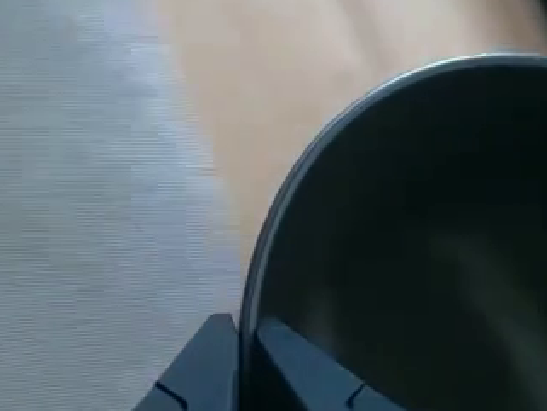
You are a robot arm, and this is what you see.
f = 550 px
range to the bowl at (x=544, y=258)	6 inches
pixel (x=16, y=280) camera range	7 inches
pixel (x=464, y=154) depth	6 inches
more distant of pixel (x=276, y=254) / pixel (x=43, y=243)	pixel (x=43, y=243)
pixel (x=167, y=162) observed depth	8 inches
